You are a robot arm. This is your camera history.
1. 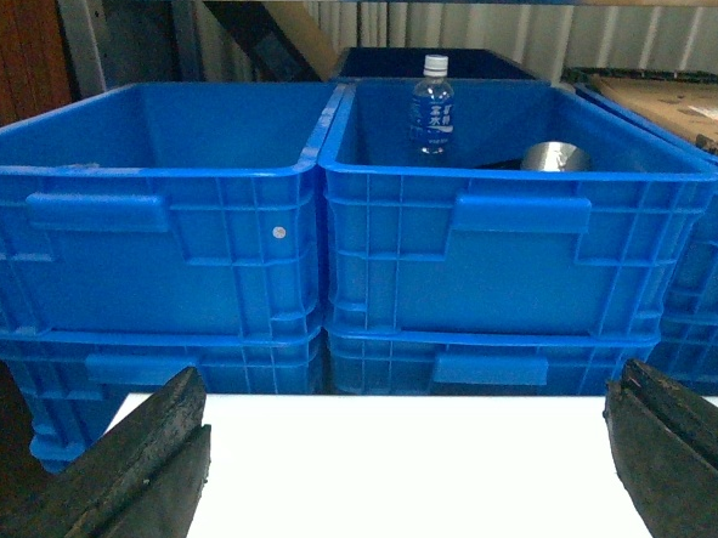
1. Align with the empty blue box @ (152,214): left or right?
left
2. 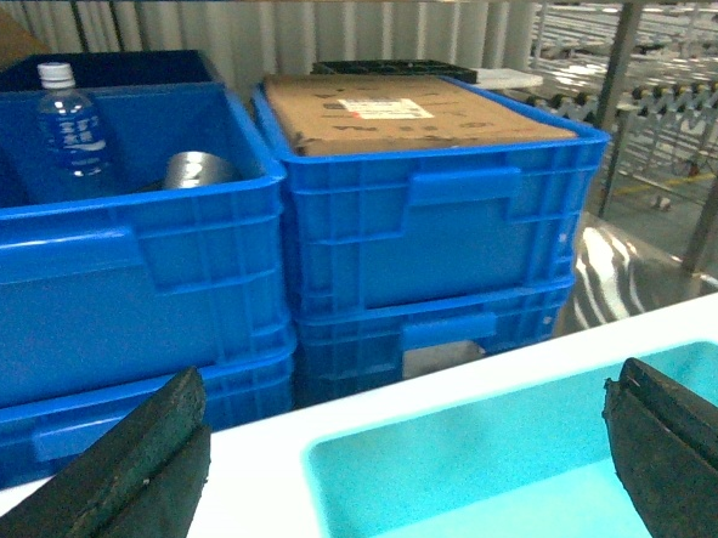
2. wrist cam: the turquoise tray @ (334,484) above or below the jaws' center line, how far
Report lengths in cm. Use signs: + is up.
-19.0
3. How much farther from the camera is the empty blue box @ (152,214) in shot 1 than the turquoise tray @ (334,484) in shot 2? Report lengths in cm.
6.6
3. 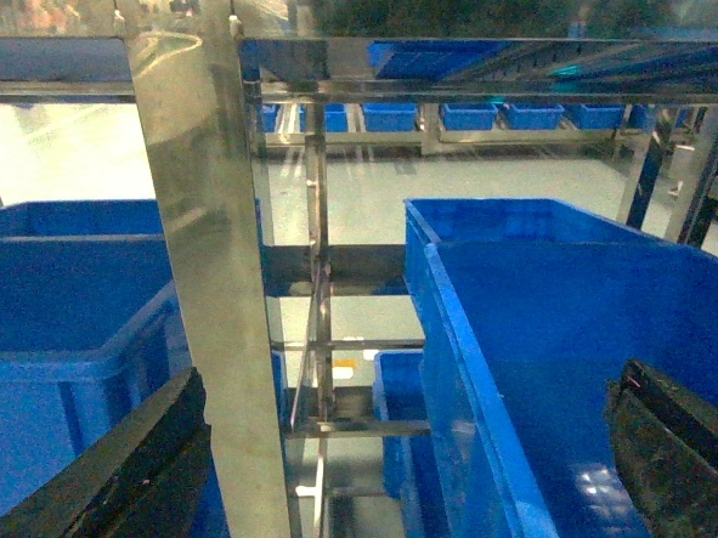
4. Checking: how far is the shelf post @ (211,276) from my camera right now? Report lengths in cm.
19.3
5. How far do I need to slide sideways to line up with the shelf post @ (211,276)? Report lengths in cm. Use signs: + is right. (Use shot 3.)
-6.9
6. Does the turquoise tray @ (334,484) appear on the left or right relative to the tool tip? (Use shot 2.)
left
